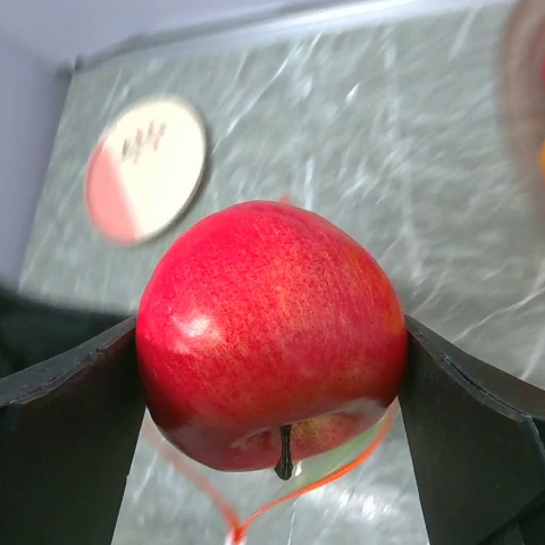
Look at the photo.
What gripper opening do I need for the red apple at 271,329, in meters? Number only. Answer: 0.073
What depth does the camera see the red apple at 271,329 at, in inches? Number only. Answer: 4.1
